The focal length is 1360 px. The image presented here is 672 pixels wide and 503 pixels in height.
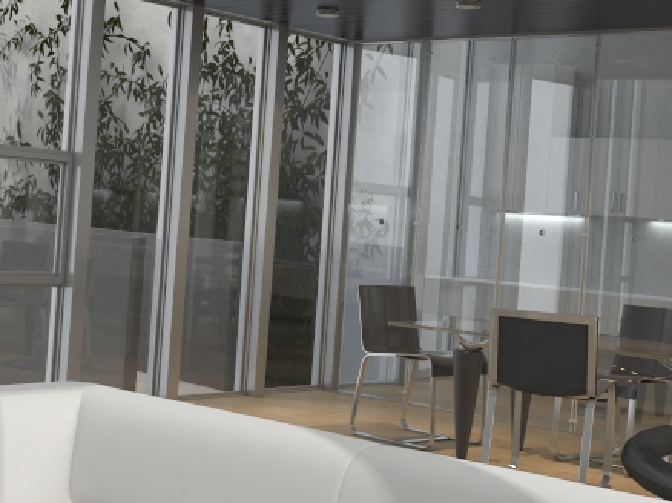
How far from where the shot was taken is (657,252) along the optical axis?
29.8ft

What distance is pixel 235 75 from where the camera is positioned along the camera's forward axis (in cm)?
962

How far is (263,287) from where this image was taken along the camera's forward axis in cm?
985

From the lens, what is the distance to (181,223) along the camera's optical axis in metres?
9.13

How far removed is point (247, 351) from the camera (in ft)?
32.4

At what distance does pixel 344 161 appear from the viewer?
10.6m

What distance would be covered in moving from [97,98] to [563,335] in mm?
3278

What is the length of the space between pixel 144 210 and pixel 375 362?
2.35 m

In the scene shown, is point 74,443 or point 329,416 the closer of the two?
point 74,443

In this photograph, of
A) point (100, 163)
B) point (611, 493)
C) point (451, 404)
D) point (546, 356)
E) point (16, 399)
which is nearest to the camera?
point (611, 493)

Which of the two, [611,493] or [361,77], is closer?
[611,493]

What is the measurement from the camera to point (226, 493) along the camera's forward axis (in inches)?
152

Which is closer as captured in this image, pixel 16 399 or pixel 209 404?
pixel 16 399

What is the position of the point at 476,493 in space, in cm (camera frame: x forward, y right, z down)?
(343, 34, 59)

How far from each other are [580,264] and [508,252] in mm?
575

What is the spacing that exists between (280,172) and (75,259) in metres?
2.19

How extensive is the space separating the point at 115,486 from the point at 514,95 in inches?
245

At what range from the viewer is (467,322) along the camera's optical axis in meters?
8.51

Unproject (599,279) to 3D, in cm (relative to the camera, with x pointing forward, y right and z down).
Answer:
(928, 172, 18)

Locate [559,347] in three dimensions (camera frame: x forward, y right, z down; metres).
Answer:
(7.04, 1.11, 0.48)

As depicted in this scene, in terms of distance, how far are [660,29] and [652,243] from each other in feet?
4.53

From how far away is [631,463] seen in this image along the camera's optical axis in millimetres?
4118

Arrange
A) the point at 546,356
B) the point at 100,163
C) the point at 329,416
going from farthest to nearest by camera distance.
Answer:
1. the point at 329,416
2. the point at 100,163
3. the point at 546,356
